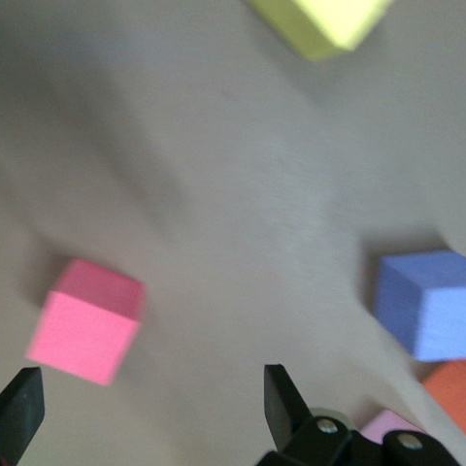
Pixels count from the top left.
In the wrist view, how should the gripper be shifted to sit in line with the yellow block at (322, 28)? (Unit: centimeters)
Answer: The sideways and vertical offset from the gripper's axis to the yellow block at (322, 28) is 9 centimeters to the right and 16 centimeters up.
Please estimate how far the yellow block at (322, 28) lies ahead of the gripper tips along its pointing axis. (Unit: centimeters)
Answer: The forward offset of the yellow block at (322, 28) from the gripper's fingertips along the gripper's pointing direction is 5 centimeters.
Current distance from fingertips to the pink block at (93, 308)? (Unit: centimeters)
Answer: Measured at the fingertips, my distance to the pink block at (93, 308) is 10 centimeters.
